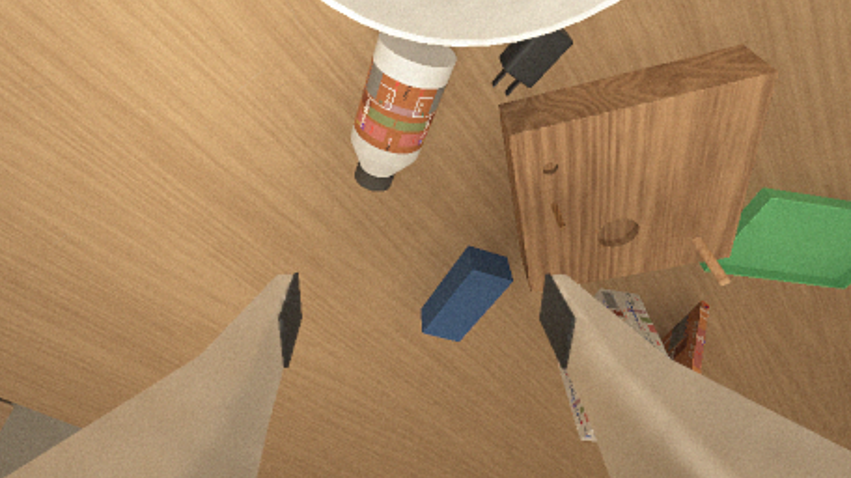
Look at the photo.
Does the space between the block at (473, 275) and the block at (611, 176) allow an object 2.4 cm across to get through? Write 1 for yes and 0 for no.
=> 0
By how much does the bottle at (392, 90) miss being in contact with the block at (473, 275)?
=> 12.3 cm
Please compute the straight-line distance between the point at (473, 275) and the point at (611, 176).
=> 15.2 cm
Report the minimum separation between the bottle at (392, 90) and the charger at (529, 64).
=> 3.5 cm
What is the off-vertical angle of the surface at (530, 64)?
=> 90°
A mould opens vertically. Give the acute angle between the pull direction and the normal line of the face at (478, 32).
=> 87°
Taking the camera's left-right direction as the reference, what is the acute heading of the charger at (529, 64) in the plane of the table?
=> 53°
